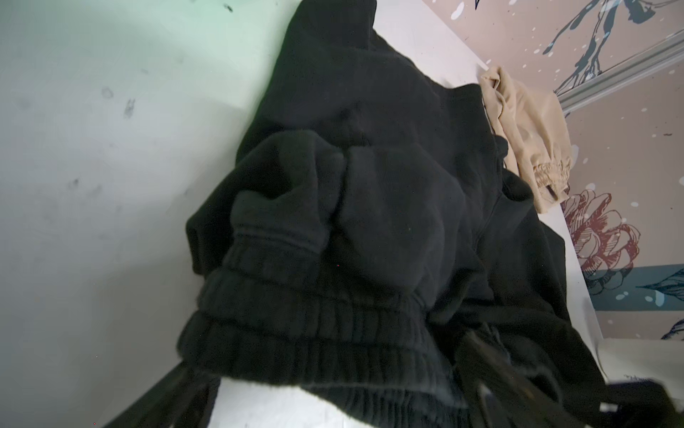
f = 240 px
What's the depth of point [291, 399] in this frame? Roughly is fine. 0.14 m
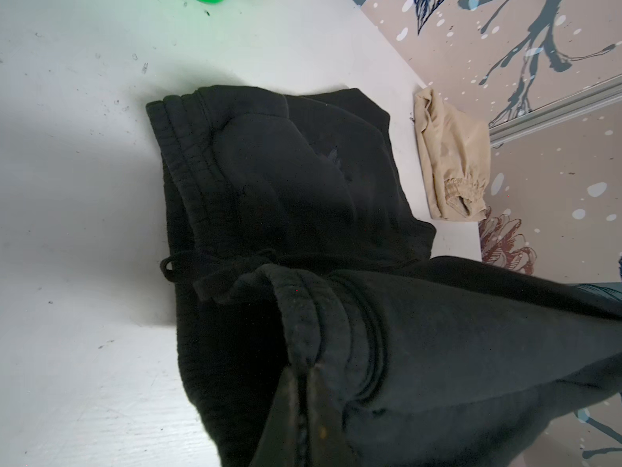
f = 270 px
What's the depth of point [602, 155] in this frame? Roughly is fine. 0.65 m
